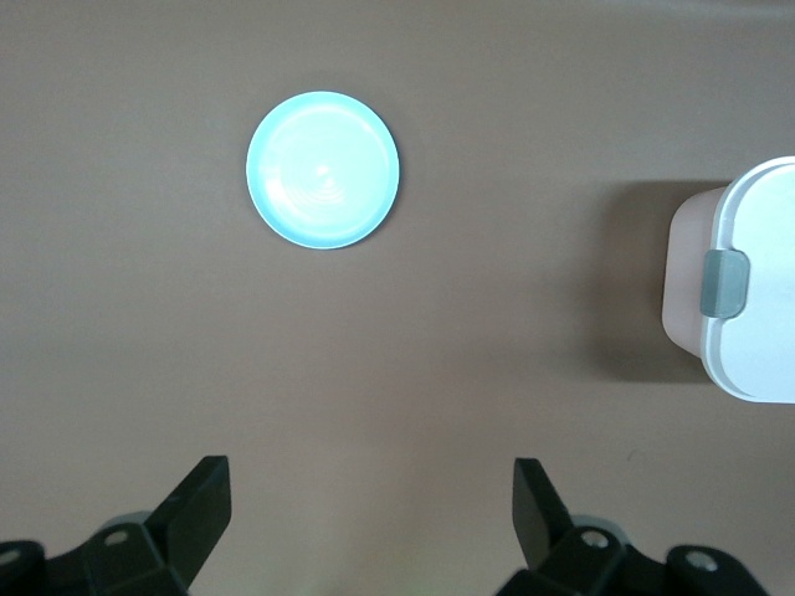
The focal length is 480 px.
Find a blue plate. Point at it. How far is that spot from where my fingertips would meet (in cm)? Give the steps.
Where the fingertips would meet: pixel (371, 485), depth ≈ 16.4 cm
Blue plate: pixel (323, 171), depth ≈ 58.8 cm
Ahead = object depth - fingertip depth = 58.8 - 16.4 = 42.4 cm
Right of the fingertips ≈ -8.5 cm
Down from the fingertips ≈ -22.3 cm
Straight-line distance = √(ahead² + right² + down²) = √(42.4² + (-8.5)² + (-22.3)²) = 48.7 cm
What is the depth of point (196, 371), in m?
0.64
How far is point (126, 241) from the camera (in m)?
0.61
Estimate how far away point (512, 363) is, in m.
0.63
